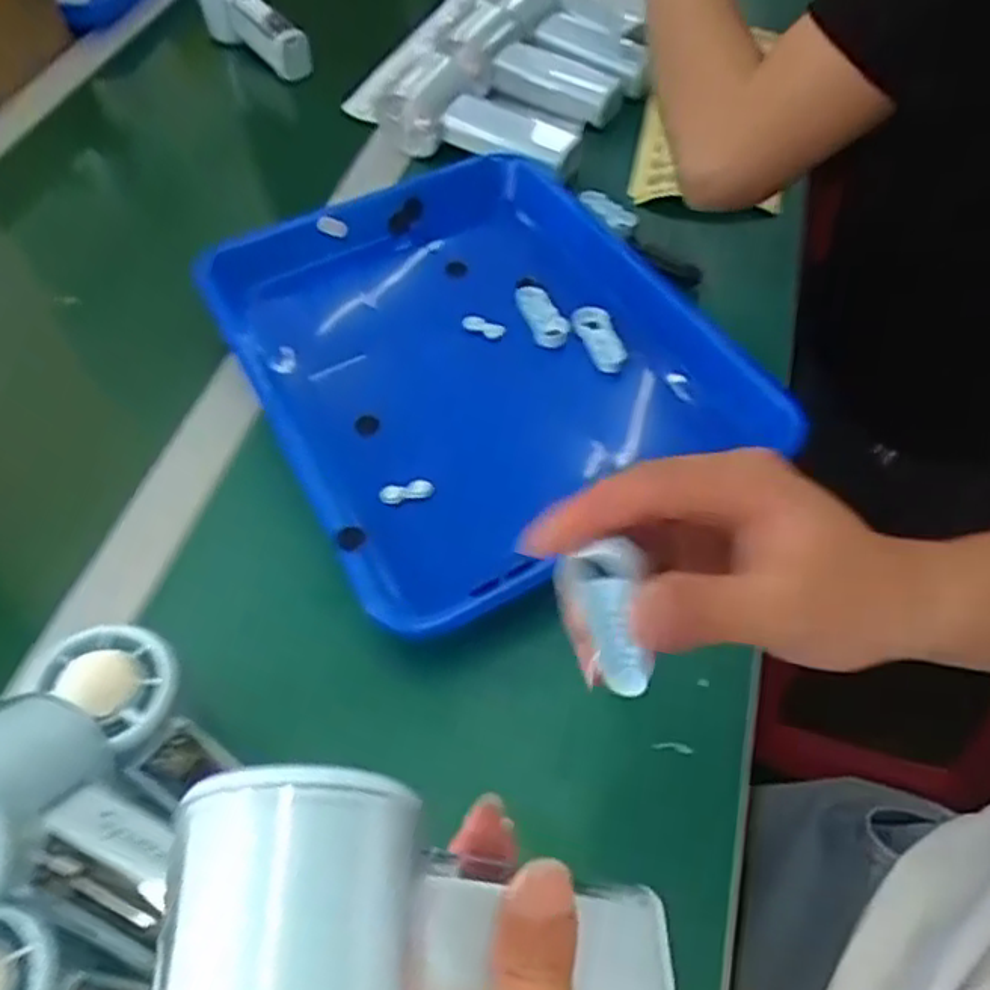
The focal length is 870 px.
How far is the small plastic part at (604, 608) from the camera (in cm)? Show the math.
Edges: (612, 537), (623, 698)
Real size ≈ 4.8 cm
Size in pixels = √((623 - 612)² + (698 - 537)²) = 161 px
Depth = focal length × real size / size in pixels = 870 × 4.8 / 161 = 25.9 cm
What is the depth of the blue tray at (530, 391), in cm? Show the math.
Edges: (360, 606), (784, 390)
Real size ≈ 27.7 cm
Size in pixels = √((784 - 360)² + (606 - 390)²) = 476 px
Depth = focal length × real size / size in pixels = 870 × 27.7 / 476 = 50.6 cm
